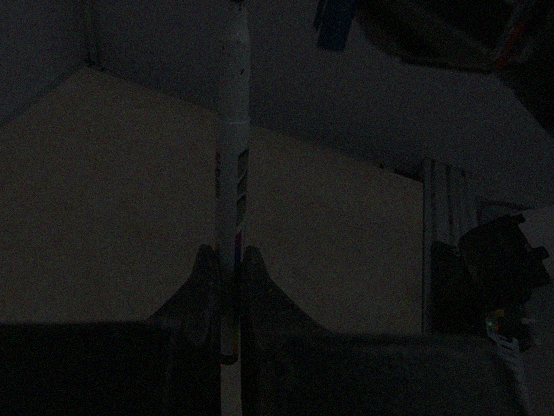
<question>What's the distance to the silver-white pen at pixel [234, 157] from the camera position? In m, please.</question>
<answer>0.106 metres.</answer>
